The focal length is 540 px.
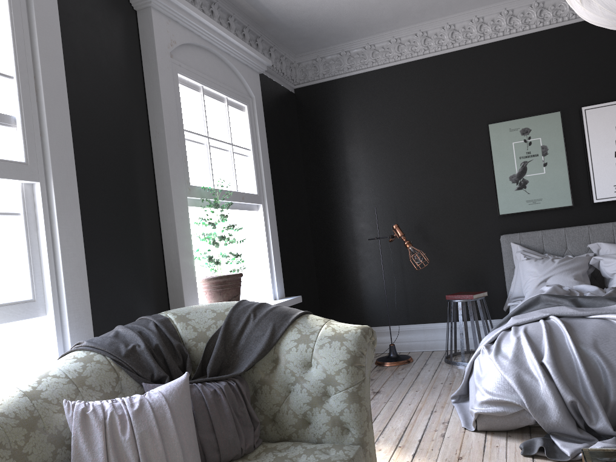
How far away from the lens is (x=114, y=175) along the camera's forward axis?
3619 mm

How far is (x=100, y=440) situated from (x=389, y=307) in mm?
5008

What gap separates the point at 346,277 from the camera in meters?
6.88

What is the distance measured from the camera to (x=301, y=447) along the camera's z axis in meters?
2.49

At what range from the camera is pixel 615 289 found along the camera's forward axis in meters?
4.49

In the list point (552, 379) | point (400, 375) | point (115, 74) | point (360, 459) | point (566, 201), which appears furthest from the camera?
point (566, 201)

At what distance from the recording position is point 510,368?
356cm

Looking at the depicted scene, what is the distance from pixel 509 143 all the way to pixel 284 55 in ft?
9.53

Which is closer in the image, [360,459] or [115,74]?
[360,459]

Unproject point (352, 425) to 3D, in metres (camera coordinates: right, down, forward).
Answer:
(0.21, 0.94, 2.57)

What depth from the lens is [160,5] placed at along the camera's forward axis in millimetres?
4090

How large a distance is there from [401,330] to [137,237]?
388cm

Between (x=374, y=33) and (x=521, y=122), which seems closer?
(x=521, y=122)

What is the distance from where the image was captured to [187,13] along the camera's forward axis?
4.39 m

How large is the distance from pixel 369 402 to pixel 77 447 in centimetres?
135

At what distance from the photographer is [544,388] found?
3.35 meters

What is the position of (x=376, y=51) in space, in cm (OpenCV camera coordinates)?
(84, -221, 667)

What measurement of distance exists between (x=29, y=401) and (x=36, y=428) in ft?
0.39

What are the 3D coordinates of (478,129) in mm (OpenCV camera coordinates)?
(1992, -1183, 6311)

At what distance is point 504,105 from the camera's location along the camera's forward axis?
6.21 m

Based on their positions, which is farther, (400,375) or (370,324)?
(370,324)

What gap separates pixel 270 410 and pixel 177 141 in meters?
2.28

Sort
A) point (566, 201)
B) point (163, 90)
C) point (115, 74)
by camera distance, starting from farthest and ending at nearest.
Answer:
1. point (566, 201)
2. point (163, 90)
3. point (115, 74)
